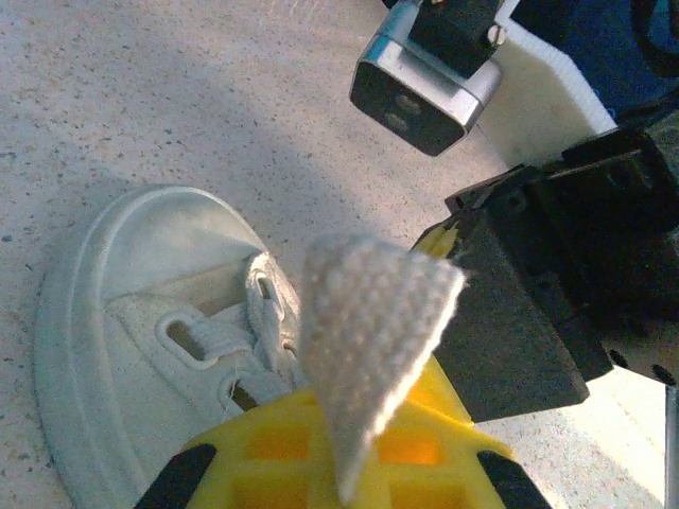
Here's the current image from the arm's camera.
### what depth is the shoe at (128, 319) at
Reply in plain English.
The camera is separated from the shoe at (128, 319) by 13.4cm.

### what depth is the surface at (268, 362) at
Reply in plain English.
The camera is separated from the surface at (268, 362) by 13.3cm.

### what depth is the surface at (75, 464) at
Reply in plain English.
The camera is separated from the surface at (75, 464) by 12.9cm.

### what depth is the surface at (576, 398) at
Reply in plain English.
The camera is separated from the surface at (576, 398) by 11.2cm.

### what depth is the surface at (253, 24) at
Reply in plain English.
The camera is separated from the surface at (253, 24) by 37.3cm.

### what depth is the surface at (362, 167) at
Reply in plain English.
The camera is separated from the surface at (362, 167) by 36.0cm.

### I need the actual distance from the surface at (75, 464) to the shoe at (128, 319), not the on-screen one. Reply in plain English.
From the surface at (75, 464) to the shoe at (128, 319) it is 4.8cm.

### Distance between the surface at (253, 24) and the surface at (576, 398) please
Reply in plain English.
Taking depth into account, the surface at (253, 24) and the surface at (576, 398) are 38.7cm apart.

